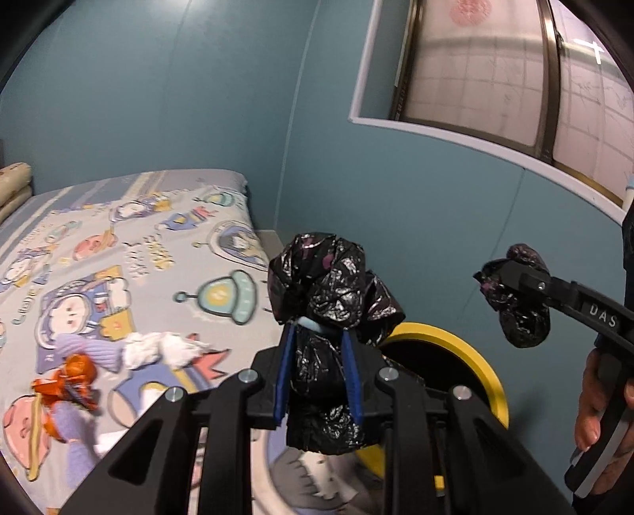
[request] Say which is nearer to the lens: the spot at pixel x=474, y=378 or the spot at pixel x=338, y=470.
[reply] the spot at pixel x=338, y=470
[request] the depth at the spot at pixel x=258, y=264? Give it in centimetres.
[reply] about 59.8 cm
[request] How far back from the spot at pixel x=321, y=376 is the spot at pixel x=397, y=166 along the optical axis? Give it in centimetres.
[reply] about 49.3 cm
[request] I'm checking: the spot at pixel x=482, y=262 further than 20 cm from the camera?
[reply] yep
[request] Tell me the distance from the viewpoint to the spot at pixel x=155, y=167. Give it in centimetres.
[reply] about 122.4 cm
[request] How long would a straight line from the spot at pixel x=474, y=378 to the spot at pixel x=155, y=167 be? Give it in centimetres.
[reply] about 180.5 cm
